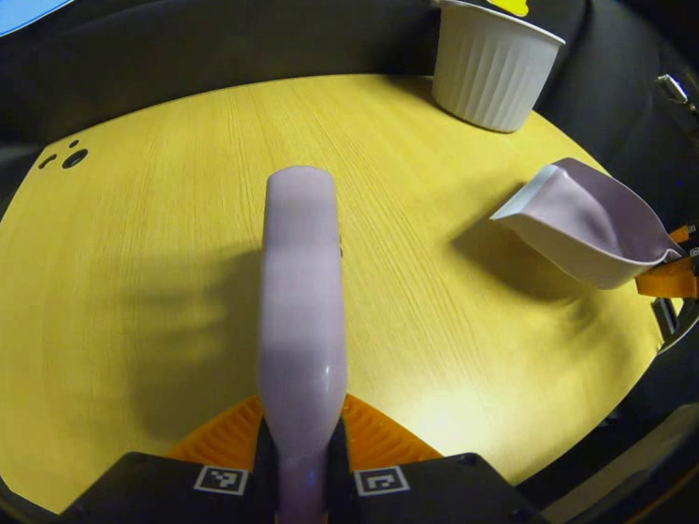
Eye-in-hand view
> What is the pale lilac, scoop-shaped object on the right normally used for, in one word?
Cleaning
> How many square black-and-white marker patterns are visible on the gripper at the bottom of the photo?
There are two marker patterns.
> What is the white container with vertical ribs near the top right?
A waste bin
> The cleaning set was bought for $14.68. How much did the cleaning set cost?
$14.68
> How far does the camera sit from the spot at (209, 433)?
About 92 mm.
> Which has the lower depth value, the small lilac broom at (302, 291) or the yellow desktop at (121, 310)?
Going with the small lilac broom.
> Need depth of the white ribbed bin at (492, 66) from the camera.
The camera is 309 mm from the white ribbed bin at (492, 66).
